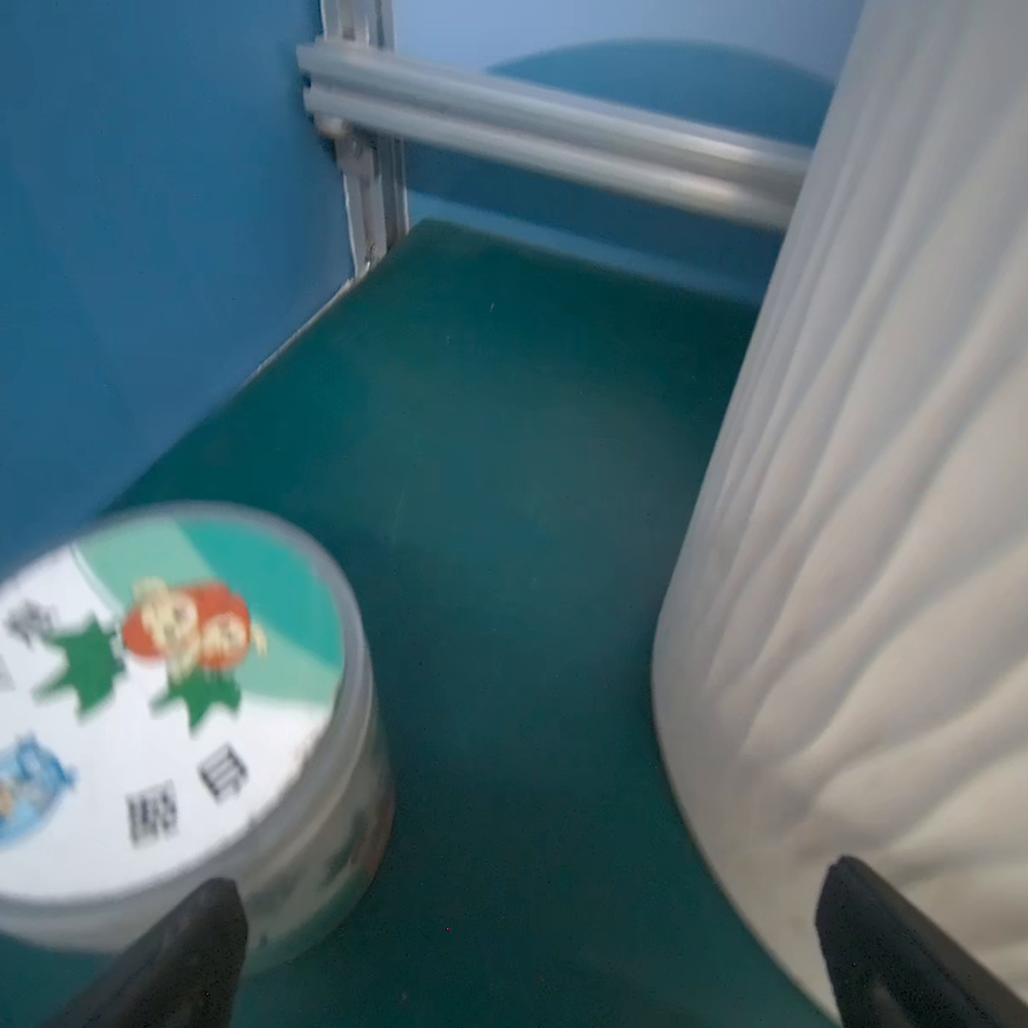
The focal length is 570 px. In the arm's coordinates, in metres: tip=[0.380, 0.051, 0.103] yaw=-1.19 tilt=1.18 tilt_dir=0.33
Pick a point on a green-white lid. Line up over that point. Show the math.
Green-white lid: at (120, 713)
Where the gripper would land: (488, 956)
Offset right in the image ≈ -0.070 m
Offset up in the image ≈ 0.022 m
Image right, in the arm's axes = (cos(yaw), sin(yaw)) = (cos(-1.19), sin(-1.19)) = (0.372, -0.928)
Image up, in the arm's axes = (-sin(yaw), cos(yaw)) = (0.928, 0.372)
Move = offset right · image right + offset up · image up = -0.070 · (0.372, -0.928) + 0.022 · (0.928, 0.372) = (-0.006, 0.073) m
Target = tip + move = (0.380, 0.051) + (-0.006, 0.073) = (0.374, 0.124) m
Distance to move = √((-0.006)² + 0.073²) = 0.073 m
Lined up to begin with (within 0.02 m)? 0.073 ≥ 0.02, so no
